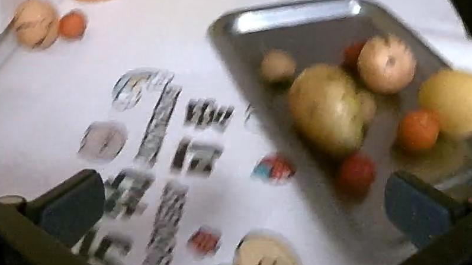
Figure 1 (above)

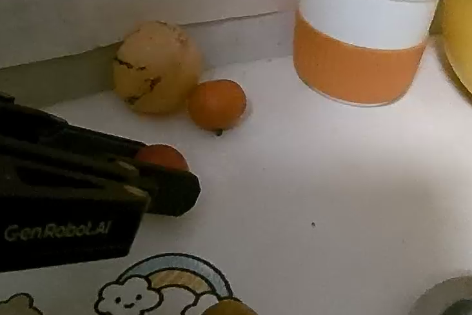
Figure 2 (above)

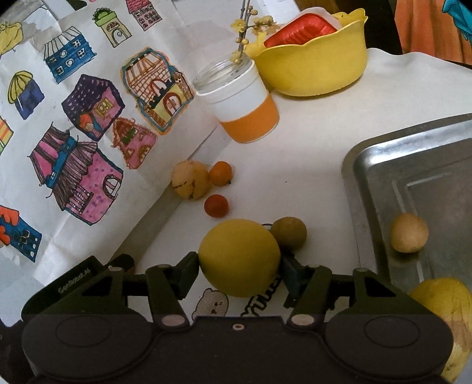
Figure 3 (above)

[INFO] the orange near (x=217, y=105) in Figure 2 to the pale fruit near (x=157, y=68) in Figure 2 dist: 3.6 centimeters.
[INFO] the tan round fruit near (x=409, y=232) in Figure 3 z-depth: 10.8 centimeters.
